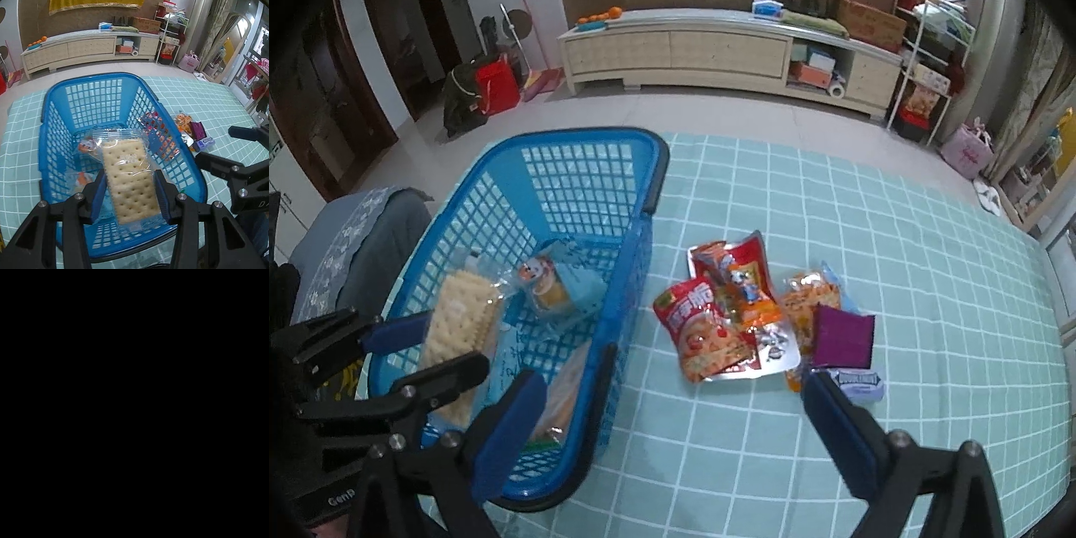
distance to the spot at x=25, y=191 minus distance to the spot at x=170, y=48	-1243 mm.
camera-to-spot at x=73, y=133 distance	273 mm.
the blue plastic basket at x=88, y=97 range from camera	232 mm.
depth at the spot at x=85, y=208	65 mm.
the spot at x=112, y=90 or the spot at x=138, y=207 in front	The spot at x=138, y=207.
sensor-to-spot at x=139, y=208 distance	102 mm.
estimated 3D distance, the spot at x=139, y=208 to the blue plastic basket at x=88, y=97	213 mm.
